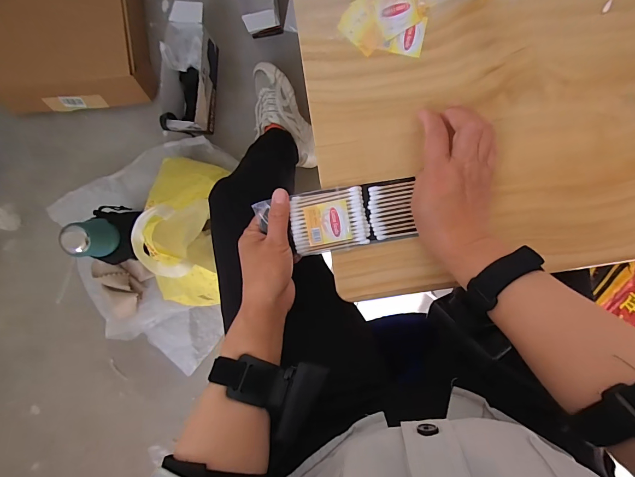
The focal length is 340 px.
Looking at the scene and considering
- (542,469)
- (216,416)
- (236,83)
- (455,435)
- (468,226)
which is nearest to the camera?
(542,469)

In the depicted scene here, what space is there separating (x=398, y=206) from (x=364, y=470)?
233 mm

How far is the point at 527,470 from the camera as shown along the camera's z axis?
6.25 inches

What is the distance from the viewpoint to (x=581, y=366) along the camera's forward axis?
20.2 centimetres

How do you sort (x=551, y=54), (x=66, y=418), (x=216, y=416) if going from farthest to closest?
(x=66, y=418) > (x=551, y=54) > (x=216, y=416)

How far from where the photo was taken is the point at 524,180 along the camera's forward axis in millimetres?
336

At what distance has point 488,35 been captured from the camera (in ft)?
1.094

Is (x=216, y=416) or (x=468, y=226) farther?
(x=468, y=226)

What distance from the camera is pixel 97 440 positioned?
998 millimetres

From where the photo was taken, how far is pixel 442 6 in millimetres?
330

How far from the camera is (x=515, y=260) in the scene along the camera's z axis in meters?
0.267

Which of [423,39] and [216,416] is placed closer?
[216,416]

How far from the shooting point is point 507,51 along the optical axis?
0.335 m

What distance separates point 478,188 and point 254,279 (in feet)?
0.730

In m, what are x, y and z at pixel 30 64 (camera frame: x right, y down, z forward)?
(-0.690, -0.416, 0.859)

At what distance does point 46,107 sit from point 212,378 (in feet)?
3.137

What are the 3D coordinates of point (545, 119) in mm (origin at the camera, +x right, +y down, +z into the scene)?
(232, -120, 339)

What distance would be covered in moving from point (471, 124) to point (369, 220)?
12.5 centimetres

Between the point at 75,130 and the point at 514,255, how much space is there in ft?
3.460

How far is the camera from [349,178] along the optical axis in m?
0.344

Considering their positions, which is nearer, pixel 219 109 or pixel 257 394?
pixel 257 394

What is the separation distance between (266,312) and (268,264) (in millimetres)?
44

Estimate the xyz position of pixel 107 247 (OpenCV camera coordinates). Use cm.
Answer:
(-43.0, 2.1, 71.0)
